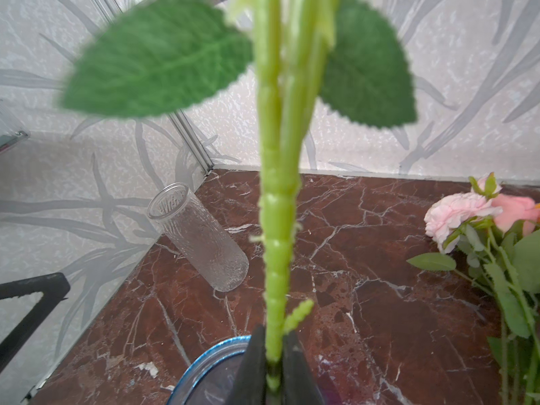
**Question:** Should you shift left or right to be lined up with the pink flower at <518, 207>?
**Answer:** The pink flower at <518, 207> is positioned to the gripper's right.

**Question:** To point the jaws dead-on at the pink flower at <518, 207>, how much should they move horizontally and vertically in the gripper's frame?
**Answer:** To line the gripper up with the pink flower at <518, 207> in its own frame, it should move 0.308 m to the right and 0.041 m down.

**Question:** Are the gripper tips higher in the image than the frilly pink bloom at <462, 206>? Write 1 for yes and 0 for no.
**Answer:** 0.

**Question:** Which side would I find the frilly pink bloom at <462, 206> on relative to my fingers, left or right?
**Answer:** The lateral correction needed for the frilly pink bloom at <462, 206> is to the right.

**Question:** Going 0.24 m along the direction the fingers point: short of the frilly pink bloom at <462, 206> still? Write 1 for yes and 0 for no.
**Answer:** 0

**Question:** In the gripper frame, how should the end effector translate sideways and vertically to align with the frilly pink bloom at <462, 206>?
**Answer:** The alignment correction needed for the frilly pink bloom at <462, 206> in the gripper's frame is 0.233 m to the right and 0.037 m down.

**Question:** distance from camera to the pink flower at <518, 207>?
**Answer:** Judging by eye, the pink flower at <518, 207> is 0.280 m from the camera.

